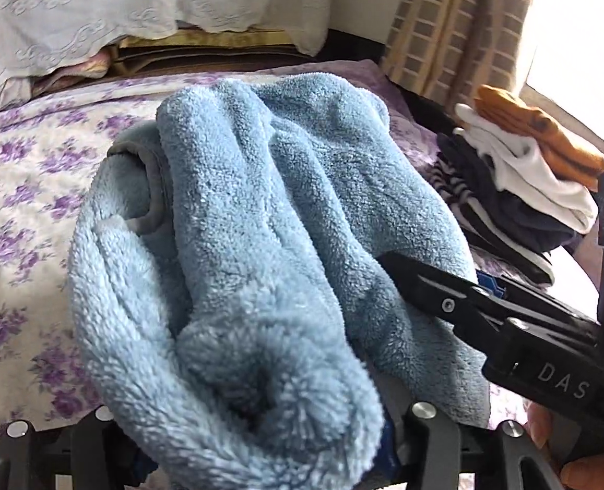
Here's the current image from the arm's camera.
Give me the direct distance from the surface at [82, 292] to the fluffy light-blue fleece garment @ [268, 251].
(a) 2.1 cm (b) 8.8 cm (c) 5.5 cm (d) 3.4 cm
c

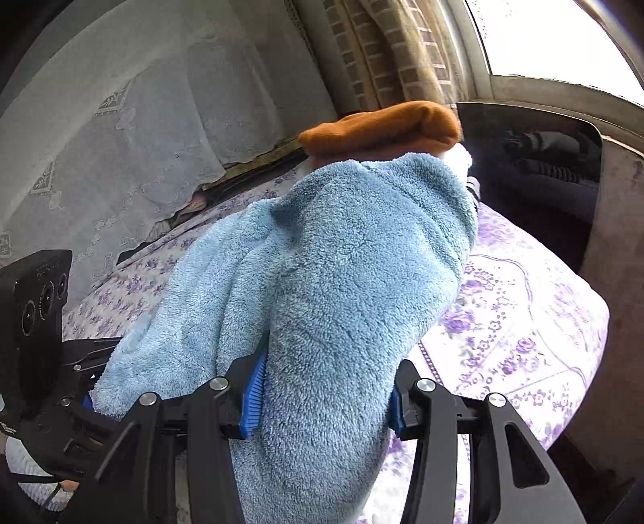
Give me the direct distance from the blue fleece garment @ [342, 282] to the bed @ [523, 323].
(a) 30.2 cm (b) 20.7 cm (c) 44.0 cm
b

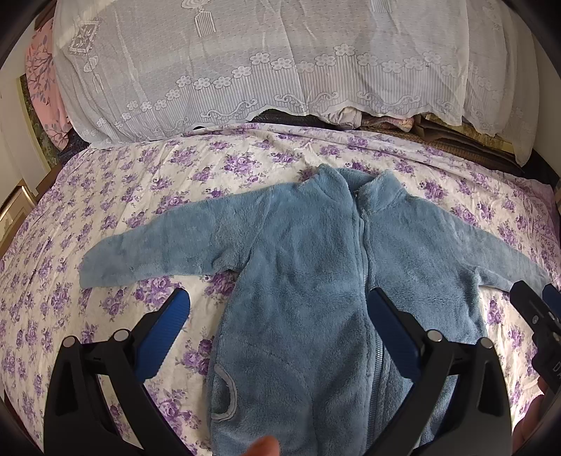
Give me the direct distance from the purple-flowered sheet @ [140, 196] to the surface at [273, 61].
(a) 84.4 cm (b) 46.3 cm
b

